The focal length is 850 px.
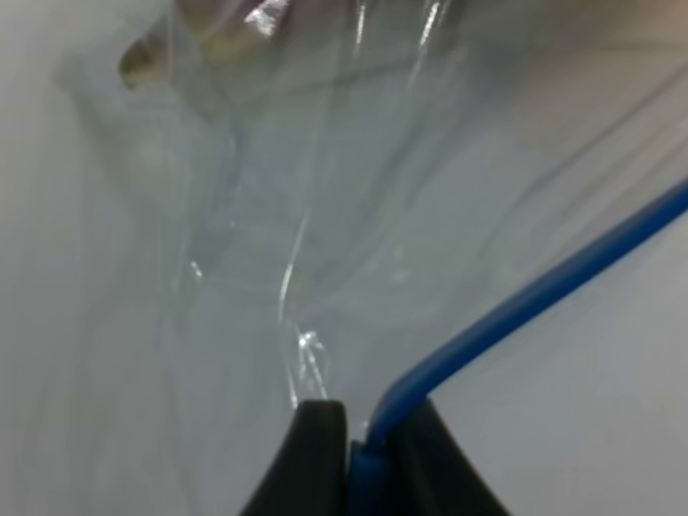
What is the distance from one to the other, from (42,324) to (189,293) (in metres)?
0.042

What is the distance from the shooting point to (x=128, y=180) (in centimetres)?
24.7

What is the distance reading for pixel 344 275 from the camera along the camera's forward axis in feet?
0.787

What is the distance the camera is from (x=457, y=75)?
0.246 m

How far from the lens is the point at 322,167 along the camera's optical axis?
24.7 centimetres

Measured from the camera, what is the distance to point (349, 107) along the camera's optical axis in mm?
249

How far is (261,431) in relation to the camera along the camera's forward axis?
0.221m

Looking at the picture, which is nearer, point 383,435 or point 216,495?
point 383,435

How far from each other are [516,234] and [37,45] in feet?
0.504

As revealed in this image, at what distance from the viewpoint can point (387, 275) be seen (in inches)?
9.36

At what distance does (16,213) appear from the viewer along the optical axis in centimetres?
24.7

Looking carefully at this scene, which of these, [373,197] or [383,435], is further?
[373,197]

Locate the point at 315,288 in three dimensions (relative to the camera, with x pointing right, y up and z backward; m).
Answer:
(-0.008, -0.009, -0.240)

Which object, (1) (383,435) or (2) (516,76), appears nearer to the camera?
(1) (383,435)

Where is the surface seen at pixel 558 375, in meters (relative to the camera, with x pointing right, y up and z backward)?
(0.052, -0.028, -0.205)

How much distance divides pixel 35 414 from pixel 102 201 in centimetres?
6.2

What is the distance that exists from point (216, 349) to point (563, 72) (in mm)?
123
